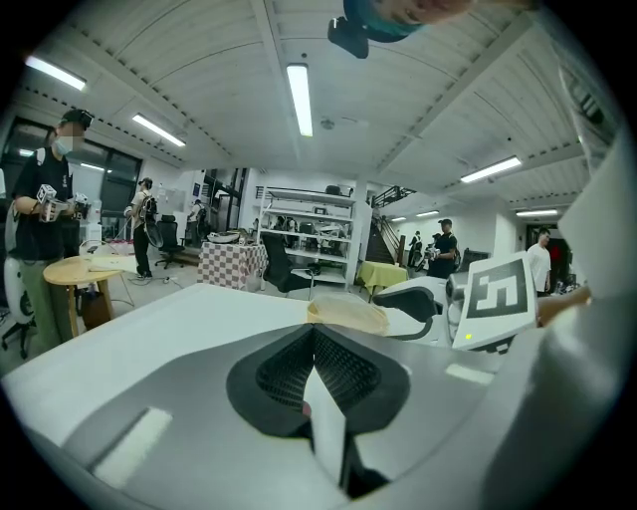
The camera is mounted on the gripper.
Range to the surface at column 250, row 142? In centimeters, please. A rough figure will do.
Approx. 278 cm.
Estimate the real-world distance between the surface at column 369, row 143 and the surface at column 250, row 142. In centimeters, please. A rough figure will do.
Approx. 257 cm.
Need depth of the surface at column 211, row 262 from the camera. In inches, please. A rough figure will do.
Approx. 65 in.
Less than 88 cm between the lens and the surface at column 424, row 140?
No.
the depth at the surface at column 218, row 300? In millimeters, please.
Approx. 356 mm.
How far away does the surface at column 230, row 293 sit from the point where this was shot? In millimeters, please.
Approx. 415 mm.
